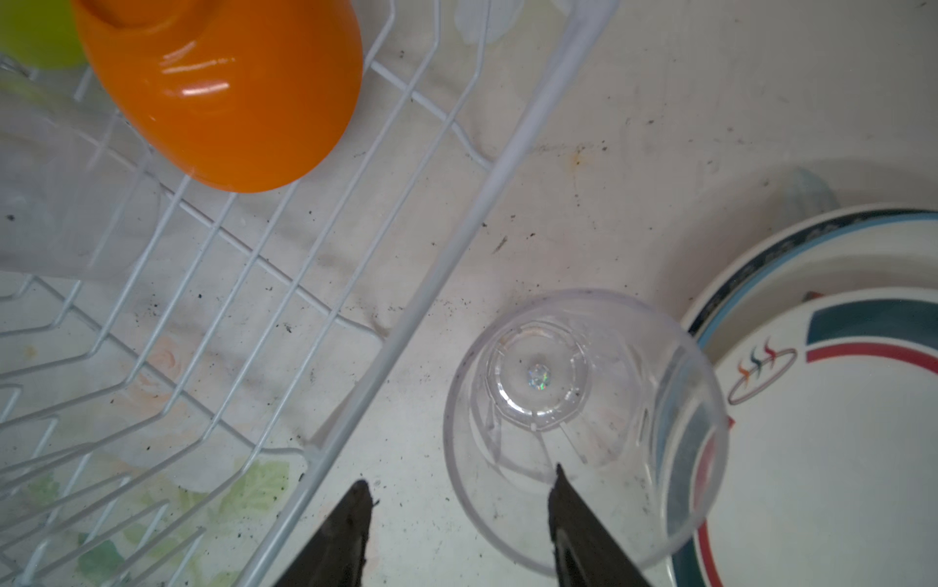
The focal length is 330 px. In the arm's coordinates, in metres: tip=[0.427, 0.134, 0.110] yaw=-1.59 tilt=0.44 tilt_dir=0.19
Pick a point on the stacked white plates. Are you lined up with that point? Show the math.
Stacked white plates: pixel (837, 432)
Spot straight below the gripper: (472, 397)
Gap right in the picture ≈ 0.166 m
Gap up in the picture ≈ -0.002 m
Picture right, in the arm's axes = (cos(yaw), sin(yaw)) = (cos(-1.59), sin(-1.59)) = (-0.019, -1.000)
Picture up, in the arm's axes = (-sin(yaw), cos(yaw)) = (1.000, -0.019)
Move = gap right × picture right + gap up × picture up = 0.166 × (-0.019, -1.000) + (-0.002) × (1.000, -0.019) = (-0.005, -0.166) m
New position = tip + move = (0.427, 0.134) + (-0.005, -0.166) = (0.422, -0.032) m
Distance to move = √((-0.005)² + (-0.166)²) = 0.166 m
Lined up (within 0.02 m)? 0.166 ≥ 0.02, so no
